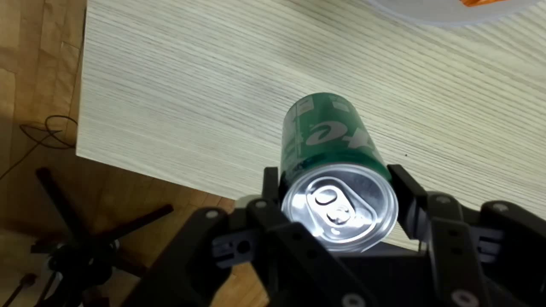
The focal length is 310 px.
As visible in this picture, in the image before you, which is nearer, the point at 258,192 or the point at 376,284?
the point at 376,284

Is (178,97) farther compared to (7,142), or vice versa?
(7,142)

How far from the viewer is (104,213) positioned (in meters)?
1.39

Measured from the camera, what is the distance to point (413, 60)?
11.24 inches

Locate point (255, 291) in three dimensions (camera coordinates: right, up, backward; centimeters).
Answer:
(-11.6, -79.4, -174.7)

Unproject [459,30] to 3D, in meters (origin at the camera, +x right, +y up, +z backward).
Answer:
(0.160, 0.104, -0.271)

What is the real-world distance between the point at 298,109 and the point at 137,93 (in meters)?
0.19

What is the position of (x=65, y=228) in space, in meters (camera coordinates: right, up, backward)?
(-0.977, -0.366, -1.444)

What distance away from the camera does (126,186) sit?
130.4 cm

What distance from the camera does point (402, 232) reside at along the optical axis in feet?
1.38

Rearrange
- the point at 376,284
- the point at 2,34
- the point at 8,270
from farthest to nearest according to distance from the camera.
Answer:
the point at 8,270, the point at 2,34, the point at 376,284

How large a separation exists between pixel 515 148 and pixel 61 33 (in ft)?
3.83

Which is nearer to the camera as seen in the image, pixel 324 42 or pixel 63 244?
pixel 324 42

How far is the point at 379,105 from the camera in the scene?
0.31 meters

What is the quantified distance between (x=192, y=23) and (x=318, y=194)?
199 millimetres

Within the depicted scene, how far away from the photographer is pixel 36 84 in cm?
105.1

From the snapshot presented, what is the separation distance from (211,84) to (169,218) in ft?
4.12

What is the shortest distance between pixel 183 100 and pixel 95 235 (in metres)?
1.41

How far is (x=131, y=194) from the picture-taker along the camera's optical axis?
52.32 inches

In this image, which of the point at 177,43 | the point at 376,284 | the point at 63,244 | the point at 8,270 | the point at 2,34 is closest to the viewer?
the point at 376,284

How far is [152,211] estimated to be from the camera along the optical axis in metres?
1.38

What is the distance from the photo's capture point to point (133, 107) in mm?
308
